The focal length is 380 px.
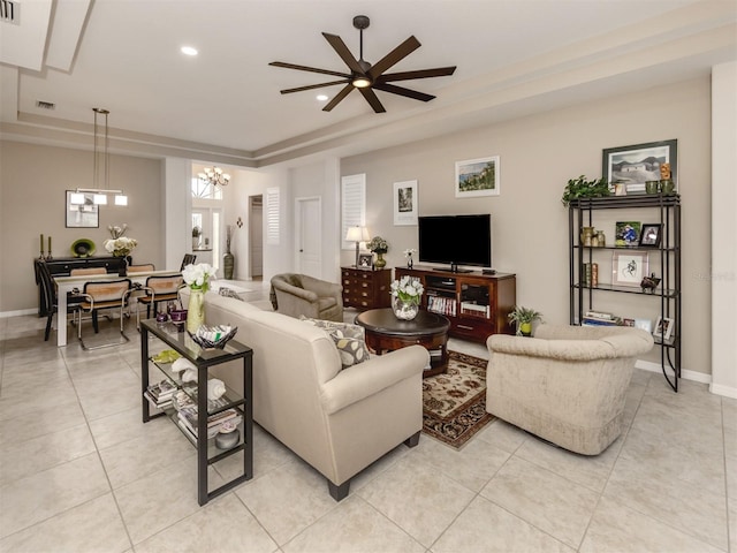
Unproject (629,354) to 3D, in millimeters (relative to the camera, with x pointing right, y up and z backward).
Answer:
(1441, -429, -2090)

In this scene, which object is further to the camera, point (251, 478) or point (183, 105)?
point (183, 105)

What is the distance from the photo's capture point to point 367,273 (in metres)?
5.98

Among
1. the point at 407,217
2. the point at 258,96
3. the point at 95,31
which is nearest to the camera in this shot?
the point at 95,31

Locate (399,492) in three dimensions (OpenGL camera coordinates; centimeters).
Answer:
(16, -113, -199)

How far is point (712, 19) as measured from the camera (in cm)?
276

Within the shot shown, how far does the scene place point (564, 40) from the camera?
334 cm

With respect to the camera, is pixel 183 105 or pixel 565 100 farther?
pixel 183 105

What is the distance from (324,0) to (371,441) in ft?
10.1

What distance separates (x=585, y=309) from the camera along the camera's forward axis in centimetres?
416

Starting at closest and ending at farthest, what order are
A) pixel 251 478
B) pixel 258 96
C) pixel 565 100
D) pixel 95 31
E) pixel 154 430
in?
pixel 251 478 → pixel 154 430 → pixel 95 31 → pixel 565 100 → pixel 258 96

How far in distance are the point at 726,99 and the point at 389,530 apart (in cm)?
406

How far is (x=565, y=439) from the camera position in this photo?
2.30 m

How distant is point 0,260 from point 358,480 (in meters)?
7.17

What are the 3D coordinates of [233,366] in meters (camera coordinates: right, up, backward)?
(-0.99, -0.66, -2.76)

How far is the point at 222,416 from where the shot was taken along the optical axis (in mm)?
2154

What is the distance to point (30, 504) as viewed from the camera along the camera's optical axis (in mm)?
1900

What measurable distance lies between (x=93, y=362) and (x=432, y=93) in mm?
4780

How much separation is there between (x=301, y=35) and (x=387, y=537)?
3.70m

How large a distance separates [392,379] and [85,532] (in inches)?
62.2

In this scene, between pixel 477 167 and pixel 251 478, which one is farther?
pixel 477 167

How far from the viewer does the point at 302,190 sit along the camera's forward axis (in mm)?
7969

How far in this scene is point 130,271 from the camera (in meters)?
6.20
